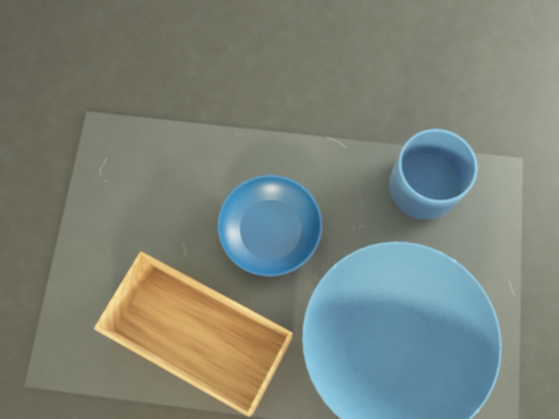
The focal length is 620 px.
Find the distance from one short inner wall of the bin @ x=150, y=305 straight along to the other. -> Roughly 0.142 meters
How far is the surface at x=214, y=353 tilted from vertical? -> Roughly 90 degrees
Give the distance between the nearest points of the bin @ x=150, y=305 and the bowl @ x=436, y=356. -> Roughly 0.009 meters
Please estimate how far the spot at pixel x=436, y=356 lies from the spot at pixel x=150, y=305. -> Roughly 0.261 meters
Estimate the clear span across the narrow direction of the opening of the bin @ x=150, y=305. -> Roughly 0.069 meters
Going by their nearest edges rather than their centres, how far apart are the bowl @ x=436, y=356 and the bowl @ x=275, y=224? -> Roughly 0.032 meters
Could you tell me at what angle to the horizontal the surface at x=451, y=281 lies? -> Roughly 69 degrees
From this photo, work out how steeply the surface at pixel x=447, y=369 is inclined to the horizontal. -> Roughly 42 degrees
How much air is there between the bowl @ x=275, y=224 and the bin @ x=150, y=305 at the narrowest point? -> Roughly 0.031 meters
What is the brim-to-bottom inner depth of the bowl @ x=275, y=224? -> Roughly 0.018 meters
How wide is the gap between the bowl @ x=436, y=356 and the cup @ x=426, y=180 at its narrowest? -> Roughly 0.044 meters
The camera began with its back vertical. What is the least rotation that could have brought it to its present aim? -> Roughly 74 degrees
